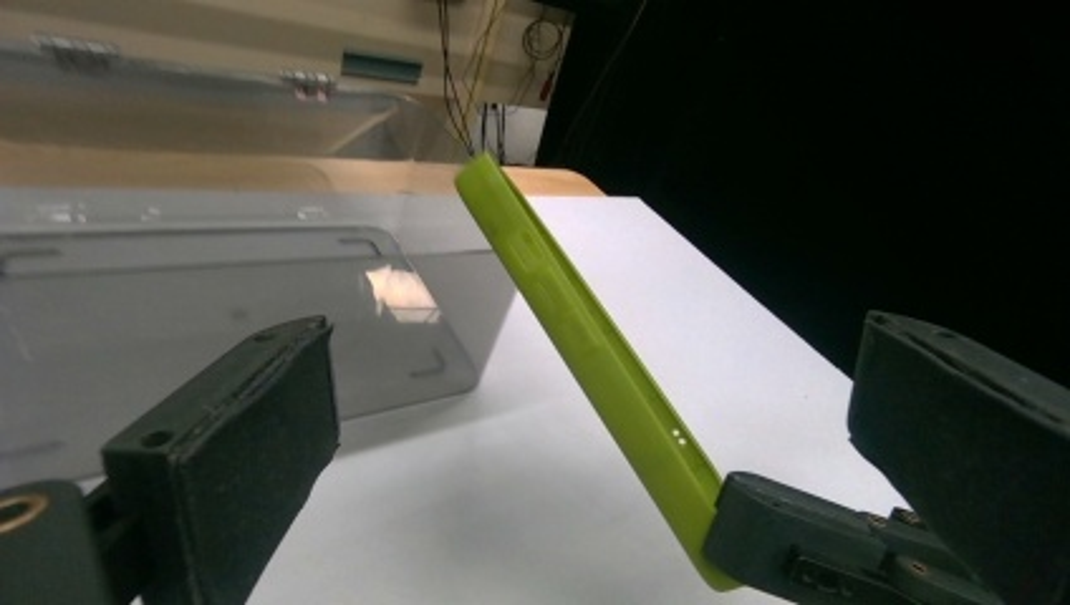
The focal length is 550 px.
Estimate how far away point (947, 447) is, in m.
0.072
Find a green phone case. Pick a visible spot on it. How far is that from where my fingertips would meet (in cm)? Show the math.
Where the fingertips would meet: at (583, 338), depth ≈ 11.4 cm
Green phone case: at (647, 429), depth ≈ 15.6 cm
Forward = object depth - fingertip depth = 15.6 - 11.4 = 4.2 cm
Right of the fingertips ≈ 2.2 cm
Down from the fingertips ≈ 2.9 cm
Distance = √(forward² + right² + down²) = √(4.2² + 2.2² + 2.9²) = 5.6 cm
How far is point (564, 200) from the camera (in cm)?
53.7
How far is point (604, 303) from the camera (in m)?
0.417
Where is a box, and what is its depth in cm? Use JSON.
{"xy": [112, 321], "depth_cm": 16.6}
